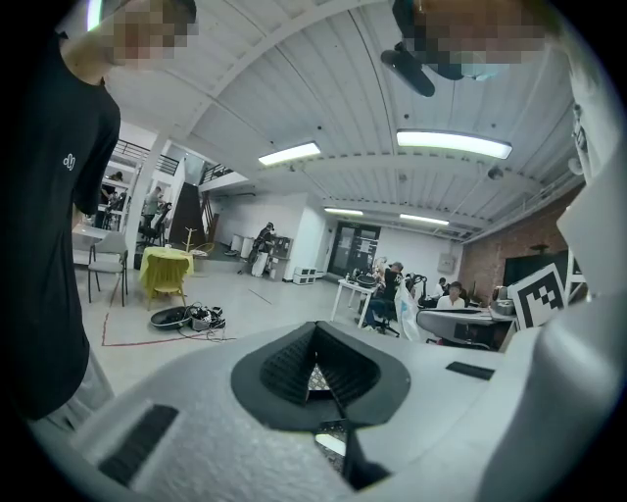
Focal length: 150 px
Determine whether pixel (289, 265) is positioned farther from the camera than pixel (251, 300).
Yes

Determine whether pixel (318, 274) or pixel (337, 190) is closer to the camera.
Pixel (337, 190)

How far away does pixel (257, 144) sit from the point where this was shot? Give it in metres.
~2.43 metres

How far apart are pixel (289, 265) and pixel (251, 300) in real space, point to point? Give it in metres.
~1.94 metres

Camera distance of pixel (435, 258)? Give it in metres.
~4.20 metres

Can you tell how far pixel (335, 159) is from the camera? Give it in metres.
~2.45 metres

